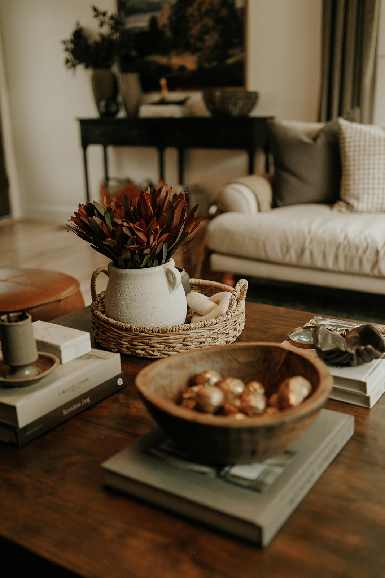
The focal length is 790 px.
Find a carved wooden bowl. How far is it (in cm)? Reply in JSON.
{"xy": [226, 427], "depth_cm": 122.0}
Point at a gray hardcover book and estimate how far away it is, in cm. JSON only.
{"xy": [231, 484], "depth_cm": 128.8}
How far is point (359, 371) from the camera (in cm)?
163.1
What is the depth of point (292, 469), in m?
1.315
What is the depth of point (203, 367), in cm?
145.1
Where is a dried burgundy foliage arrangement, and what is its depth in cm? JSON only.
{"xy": [137, 227], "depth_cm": 175.6}
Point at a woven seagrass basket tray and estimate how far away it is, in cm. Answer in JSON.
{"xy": [173, 333], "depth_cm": 177.8}
